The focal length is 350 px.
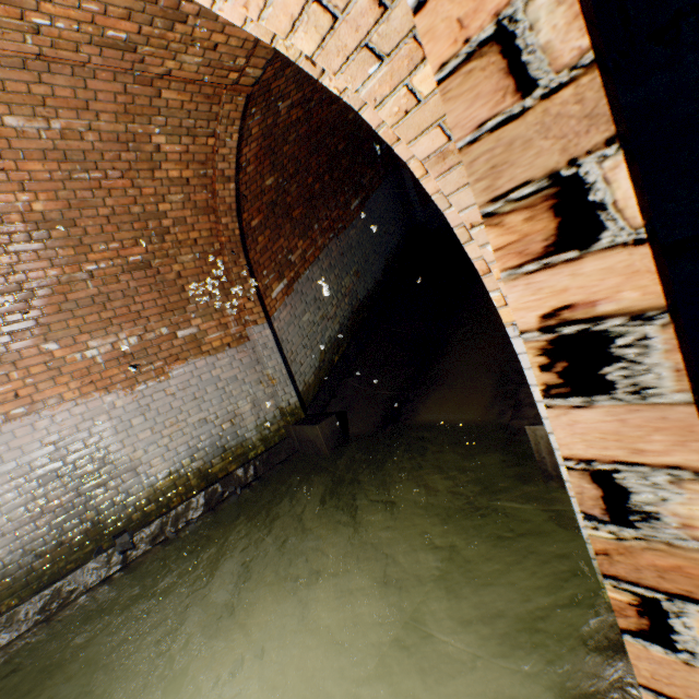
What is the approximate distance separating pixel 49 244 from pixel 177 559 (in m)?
3.61

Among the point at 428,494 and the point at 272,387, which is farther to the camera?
the point at 272,387

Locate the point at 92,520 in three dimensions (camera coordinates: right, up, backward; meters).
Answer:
(-2.79, -1.86, -3.80)

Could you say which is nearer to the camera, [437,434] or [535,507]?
[535,507]

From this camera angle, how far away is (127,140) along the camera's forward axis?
3561 millimetres

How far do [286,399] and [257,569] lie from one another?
2.31 meters

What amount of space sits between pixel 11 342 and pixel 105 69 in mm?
2744

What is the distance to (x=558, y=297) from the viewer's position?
0.50 m

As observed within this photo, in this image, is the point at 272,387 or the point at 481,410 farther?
the point at 272,387

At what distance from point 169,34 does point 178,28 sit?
0.08 m

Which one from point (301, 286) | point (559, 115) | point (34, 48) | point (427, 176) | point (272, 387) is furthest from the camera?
point (301, 286)

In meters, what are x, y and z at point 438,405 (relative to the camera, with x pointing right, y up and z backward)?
(1.18, -0.75, -4.63)

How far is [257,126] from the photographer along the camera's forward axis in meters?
4.72

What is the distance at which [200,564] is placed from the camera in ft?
12.3

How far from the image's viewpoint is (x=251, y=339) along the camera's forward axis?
17.1 ft

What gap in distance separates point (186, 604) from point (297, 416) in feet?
8.46

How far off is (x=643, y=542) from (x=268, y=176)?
593 centimetres

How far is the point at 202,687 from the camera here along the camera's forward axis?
255 cm

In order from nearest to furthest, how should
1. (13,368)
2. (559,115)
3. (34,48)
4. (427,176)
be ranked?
1. (559,115)
2. (427,176)
3. (34,48)
4. (13,368)

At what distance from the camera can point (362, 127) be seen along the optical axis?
7363 mm

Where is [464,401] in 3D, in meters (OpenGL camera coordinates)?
(1.44, -0.65, -4.37)

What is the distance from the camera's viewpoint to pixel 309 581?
314cm

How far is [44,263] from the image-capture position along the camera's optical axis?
11.9 ft
